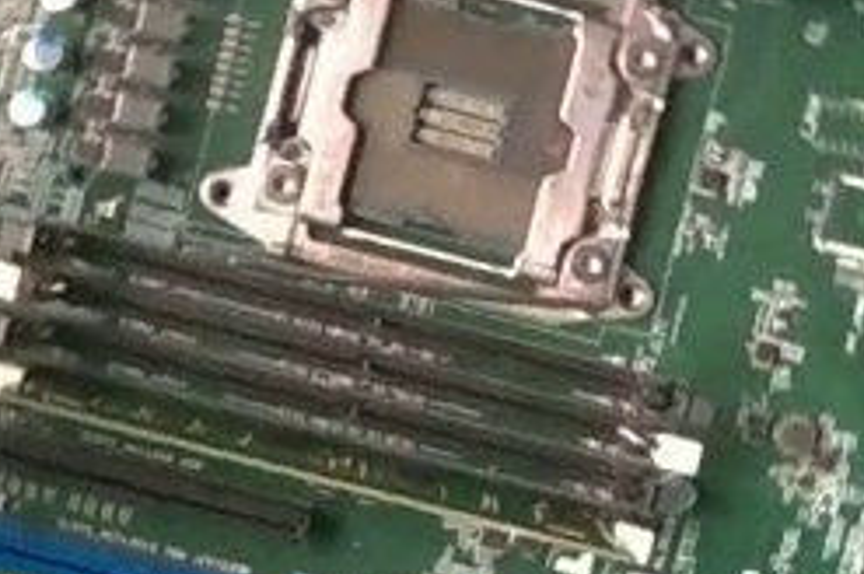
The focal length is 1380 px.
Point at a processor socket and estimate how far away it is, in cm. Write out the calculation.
Location: (463, 106)
Edge pixels: (273, 79), (646, 170)
Apparent size = √((646 − 273)² + (170 − 79)²) = 384 px
Actual size ≈ 8.5 cm
Distance from the camera = focal length × actual size / apparent size = 1380 × 8.5 / 384 = 30.5 cm
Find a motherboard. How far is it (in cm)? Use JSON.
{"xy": [341, 162], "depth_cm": 30.2}
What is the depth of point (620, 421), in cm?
30.5
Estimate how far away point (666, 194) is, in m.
0.309
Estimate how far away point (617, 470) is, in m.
0.305
